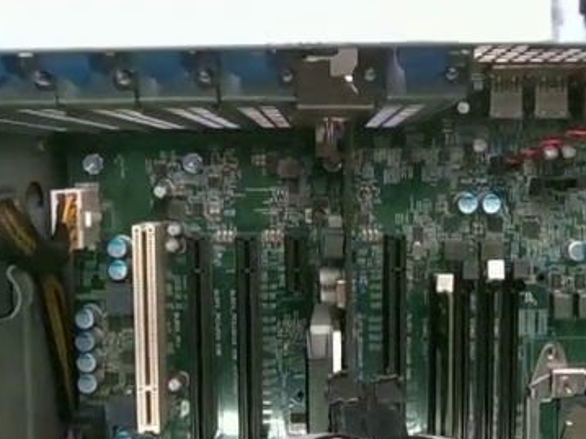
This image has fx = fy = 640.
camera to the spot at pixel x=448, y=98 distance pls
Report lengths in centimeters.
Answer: 15.9 cm, roughly.
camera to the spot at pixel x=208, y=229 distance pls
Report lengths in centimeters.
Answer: 27.4 cm, roughly.
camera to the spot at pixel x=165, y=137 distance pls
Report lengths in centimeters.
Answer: 27.3 cm, roughly.
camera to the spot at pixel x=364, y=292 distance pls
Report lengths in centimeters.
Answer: 27.2 cm, roughly.
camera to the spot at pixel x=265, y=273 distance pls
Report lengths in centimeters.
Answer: 27.4 cm, roughly.
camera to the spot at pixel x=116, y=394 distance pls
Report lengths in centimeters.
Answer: 28.0 cm, roughly.
